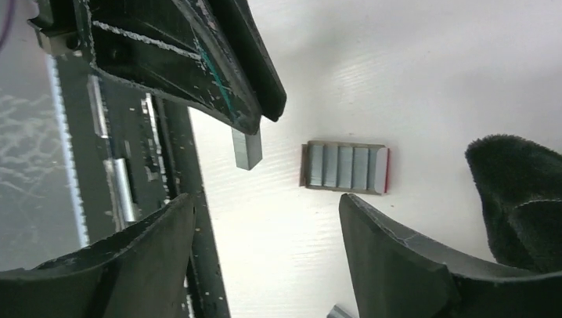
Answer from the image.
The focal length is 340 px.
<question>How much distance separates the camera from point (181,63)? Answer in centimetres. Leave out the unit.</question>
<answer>14.4</answer>
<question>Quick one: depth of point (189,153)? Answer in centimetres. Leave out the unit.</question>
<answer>34.4</answer>
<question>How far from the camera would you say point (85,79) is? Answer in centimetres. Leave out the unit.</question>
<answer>36.9</answer>
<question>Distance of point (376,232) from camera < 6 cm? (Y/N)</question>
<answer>N</answer>
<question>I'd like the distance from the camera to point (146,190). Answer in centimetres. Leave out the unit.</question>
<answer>35.4</answer>
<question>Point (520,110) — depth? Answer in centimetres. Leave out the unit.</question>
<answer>26.4</answer>
